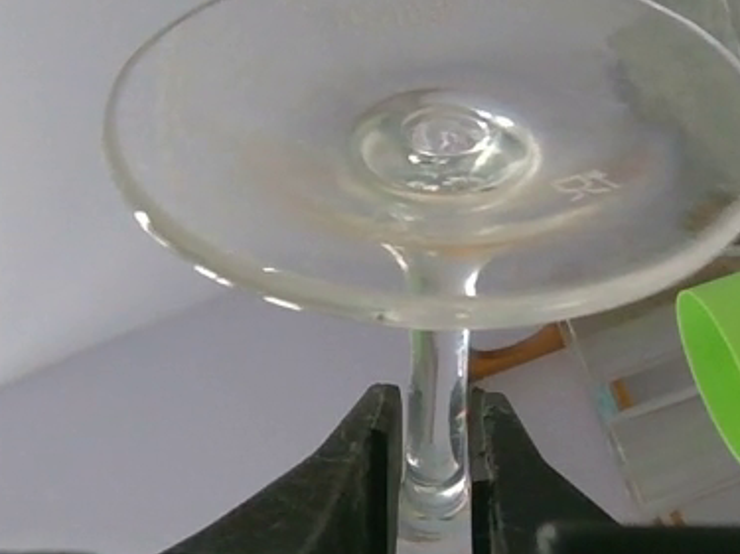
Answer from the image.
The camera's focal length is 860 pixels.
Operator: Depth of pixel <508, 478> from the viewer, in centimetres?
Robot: 9.8 cm
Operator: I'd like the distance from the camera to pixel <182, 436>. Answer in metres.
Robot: 0.984 m
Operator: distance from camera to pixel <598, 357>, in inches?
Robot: 31.2 in
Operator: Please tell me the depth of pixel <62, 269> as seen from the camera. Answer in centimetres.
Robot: 90.5 cm
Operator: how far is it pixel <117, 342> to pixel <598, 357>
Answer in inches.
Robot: 22.6 in
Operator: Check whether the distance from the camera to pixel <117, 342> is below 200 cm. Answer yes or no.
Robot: yes
